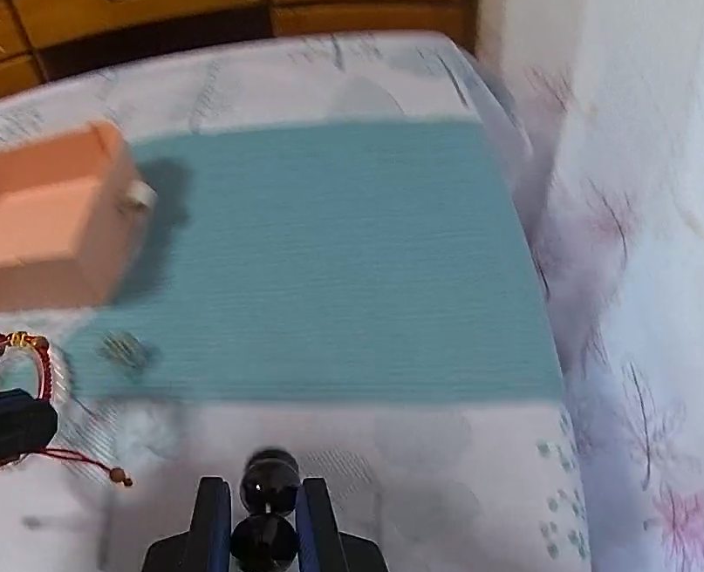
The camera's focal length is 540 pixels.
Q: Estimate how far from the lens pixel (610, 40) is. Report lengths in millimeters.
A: About 374 mm
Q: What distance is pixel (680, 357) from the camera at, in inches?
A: About 12.1 in
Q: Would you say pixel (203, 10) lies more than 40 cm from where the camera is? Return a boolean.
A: True
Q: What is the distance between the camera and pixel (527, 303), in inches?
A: About 11.1 in
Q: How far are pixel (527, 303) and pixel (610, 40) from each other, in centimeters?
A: About 26.4 cm
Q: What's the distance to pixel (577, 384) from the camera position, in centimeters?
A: About 43.8 cm
